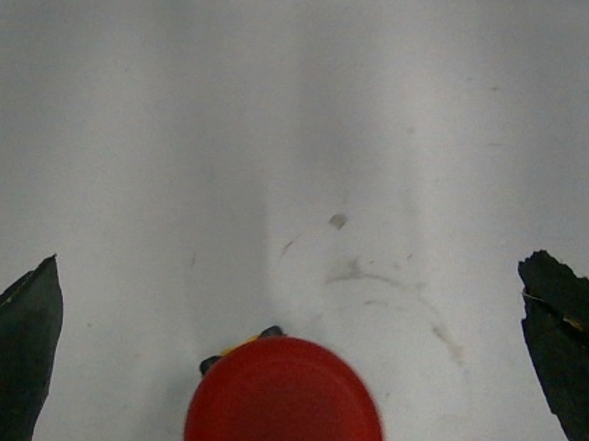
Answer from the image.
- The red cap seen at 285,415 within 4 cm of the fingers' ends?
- Yes.
